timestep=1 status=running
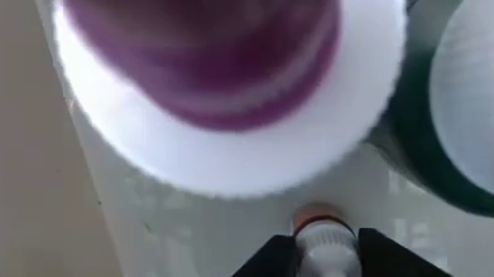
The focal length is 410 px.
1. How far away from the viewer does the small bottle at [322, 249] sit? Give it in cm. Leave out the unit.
9.1
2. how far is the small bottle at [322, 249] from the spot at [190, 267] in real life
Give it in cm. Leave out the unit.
5.2
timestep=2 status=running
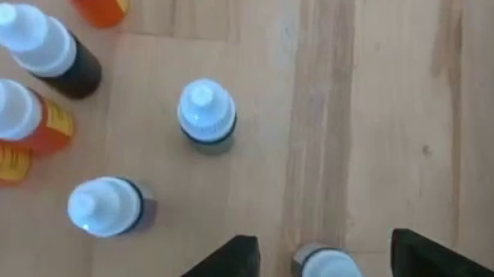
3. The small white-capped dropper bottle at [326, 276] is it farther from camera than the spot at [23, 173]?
no
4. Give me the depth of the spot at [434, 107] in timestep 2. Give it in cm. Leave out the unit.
16.0
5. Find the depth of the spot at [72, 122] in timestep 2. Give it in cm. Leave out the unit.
15.5
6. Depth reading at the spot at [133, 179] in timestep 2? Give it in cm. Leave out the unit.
15.3
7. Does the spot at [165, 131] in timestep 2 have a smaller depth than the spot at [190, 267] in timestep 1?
no
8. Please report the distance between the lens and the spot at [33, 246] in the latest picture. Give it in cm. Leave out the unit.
14.8
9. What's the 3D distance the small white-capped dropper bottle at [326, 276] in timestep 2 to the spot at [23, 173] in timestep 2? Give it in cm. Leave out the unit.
11.1
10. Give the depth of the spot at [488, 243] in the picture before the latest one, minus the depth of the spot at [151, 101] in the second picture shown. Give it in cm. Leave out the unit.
-4.0
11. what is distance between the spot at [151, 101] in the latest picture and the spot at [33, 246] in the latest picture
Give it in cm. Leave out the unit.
6.6
